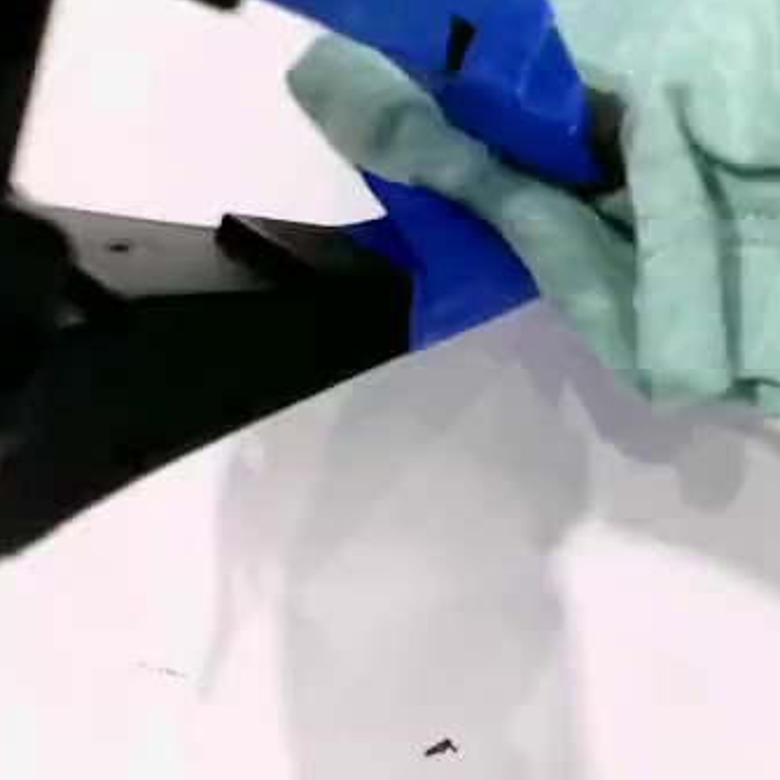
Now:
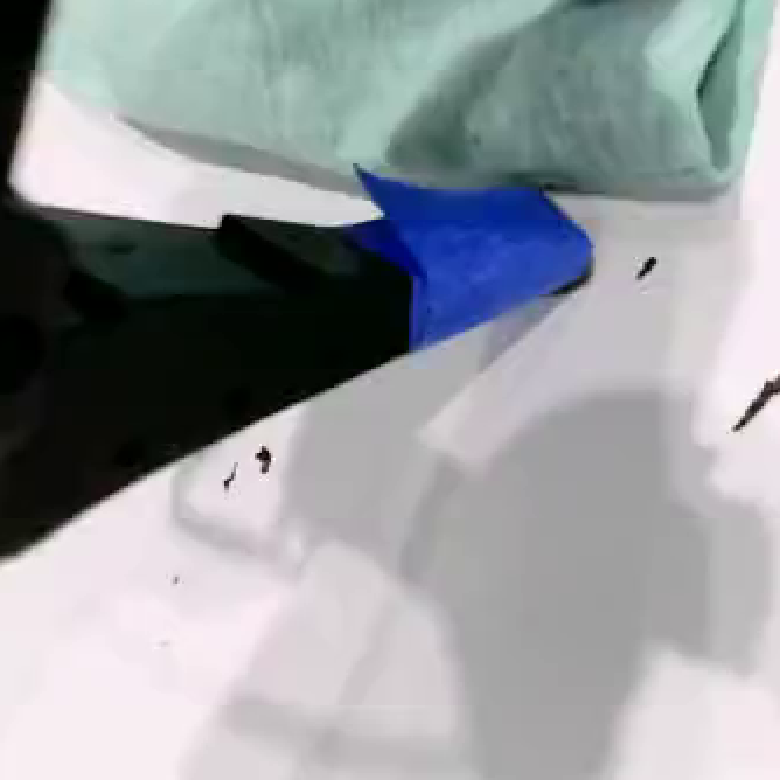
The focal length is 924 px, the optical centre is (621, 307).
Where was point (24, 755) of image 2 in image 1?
out of view
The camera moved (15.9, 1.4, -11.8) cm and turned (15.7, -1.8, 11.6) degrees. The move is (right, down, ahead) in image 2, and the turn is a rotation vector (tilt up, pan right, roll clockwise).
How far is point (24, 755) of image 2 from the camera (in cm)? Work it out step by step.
In image 1: out of view, so can't triangulate
Estimated depth ≈ 12.8 cm
